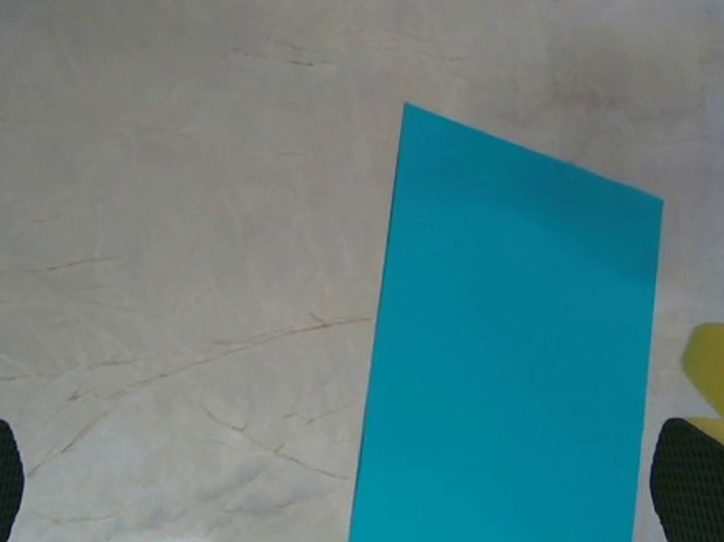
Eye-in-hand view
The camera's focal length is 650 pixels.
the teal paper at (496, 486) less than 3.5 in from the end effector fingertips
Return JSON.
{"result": false}

